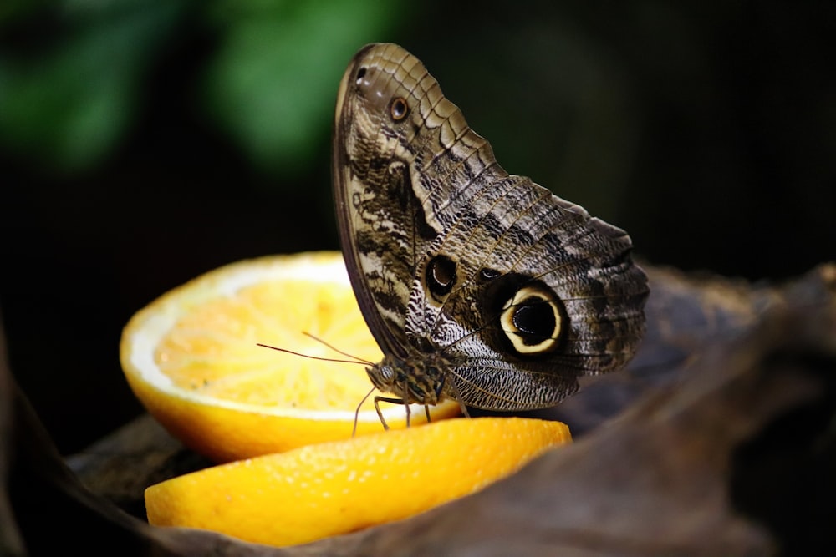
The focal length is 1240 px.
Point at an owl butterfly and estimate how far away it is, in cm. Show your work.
Pixel: (469, 255)
Endpoints: (342, 81), (576, 388)
Apparent size = √((576 - 342)² + (388 - 81)²) = 386 px
True size ≈ 8.0 cm
Distance from the camera = focal length · true size / apparent size = 1240 · 8.0 / 386 = 25.7 cm
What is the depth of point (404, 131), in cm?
25.1
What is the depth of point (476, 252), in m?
0.256
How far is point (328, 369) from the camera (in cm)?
27.8
